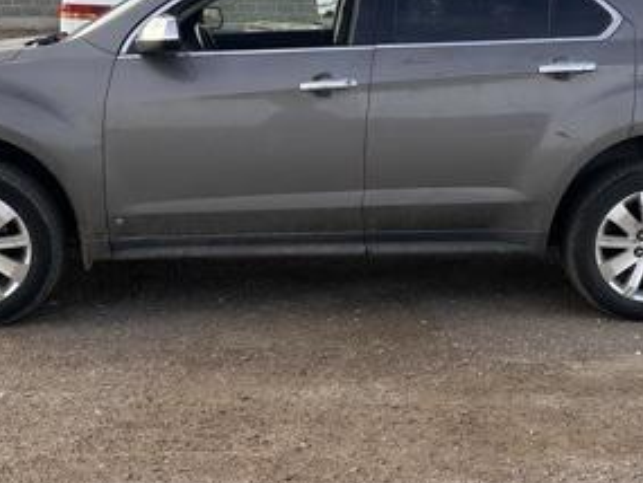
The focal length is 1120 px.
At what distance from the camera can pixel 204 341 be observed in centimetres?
520

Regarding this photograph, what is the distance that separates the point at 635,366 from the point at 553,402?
61 centimetres

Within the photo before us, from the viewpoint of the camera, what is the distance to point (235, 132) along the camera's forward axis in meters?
5.20

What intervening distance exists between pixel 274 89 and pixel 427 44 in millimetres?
763

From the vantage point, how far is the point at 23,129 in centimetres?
513

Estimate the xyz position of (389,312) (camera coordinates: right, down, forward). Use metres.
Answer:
(0.34, 0.36, 5.65)

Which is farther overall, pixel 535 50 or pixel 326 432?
pixel 535 50

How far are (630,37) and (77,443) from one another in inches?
124

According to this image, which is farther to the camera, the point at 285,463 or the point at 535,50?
the point at 535,50

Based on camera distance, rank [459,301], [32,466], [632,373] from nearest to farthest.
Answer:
[32,466]
[632,373]
[459,301]

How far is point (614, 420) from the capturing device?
430 centimetres

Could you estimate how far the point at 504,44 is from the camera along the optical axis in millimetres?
5288

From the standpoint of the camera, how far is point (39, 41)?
5453 millimetres

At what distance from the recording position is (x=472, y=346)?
515 centimetres

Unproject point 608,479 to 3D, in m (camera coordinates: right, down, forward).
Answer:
(0.97, 0.81, 3.80)

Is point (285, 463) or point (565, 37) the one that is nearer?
point (285, 463)

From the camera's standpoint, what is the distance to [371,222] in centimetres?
536

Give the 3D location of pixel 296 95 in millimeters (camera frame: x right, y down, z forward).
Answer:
(-114, -673, 5195)

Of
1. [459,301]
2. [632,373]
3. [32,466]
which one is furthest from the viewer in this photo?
[459,301]

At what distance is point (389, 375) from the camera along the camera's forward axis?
4780 millimetres

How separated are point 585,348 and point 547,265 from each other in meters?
1.49

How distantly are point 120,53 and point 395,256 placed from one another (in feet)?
5.33

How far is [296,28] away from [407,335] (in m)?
1.58
